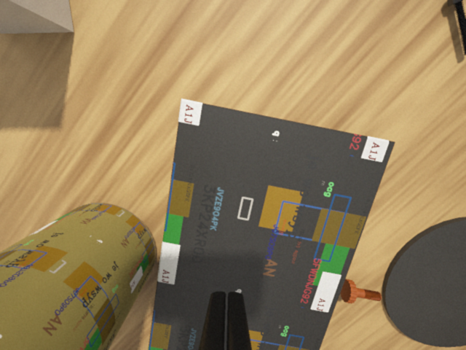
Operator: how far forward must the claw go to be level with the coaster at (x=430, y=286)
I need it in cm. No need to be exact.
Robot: 4 centimeters.
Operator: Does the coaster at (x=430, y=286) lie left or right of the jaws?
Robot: It's right for the coaster at (x=430, y=286).
